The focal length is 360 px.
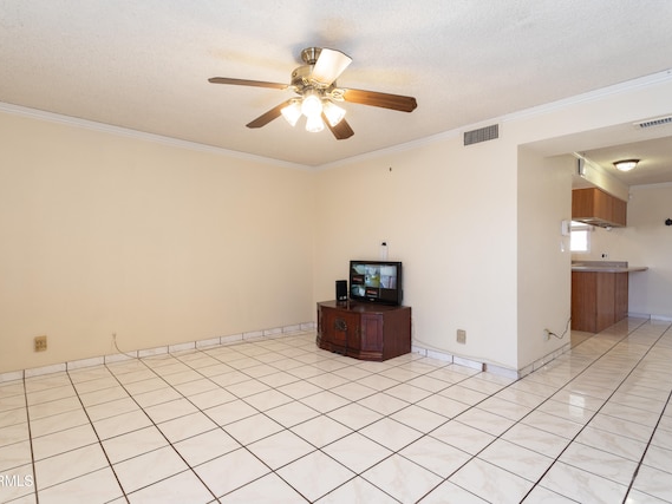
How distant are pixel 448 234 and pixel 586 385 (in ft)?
6.06

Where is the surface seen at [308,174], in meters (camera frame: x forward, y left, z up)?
(5.60, 0.43, 1.21)

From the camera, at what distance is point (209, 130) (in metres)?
3.88

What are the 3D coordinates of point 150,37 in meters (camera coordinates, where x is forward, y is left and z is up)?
(2.17, 1.13, 1.31)

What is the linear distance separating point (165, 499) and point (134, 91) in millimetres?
2906

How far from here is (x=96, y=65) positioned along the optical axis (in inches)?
98.5

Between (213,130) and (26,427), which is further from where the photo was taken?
(213,130)

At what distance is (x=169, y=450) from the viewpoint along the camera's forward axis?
7.05ft

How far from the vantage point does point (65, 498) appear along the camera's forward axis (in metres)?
1.72

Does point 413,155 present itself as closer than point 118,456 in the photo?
No

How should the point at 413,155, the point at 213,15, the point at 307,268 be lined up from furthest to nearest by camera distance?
the point at 307,268 > the point at 413,155 > the point at 213,15

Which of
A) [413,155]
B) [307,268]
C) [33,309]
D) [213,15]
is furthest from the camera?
[307,268]

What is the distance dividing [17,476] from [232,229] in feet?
10.6

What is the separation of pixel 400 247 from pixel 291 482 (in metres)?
3.04

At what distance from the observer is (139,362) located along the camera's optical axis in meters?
3.80

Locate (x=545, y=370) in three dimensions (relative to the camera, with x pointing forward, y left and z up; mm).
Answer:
(3737, -2118, -1198)

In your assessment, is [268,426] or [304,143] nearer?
[268,426]

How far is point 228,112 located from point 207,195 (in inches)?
55.7

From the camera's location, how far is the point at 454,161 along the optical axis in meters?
3.90

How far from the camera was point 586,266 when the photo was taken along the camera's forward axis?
6286 mm

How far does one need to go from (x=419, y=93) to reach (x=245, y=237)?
114 inches

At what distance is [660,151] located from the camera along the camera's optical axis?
4630mm

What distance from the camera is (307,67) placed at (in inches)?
88.7
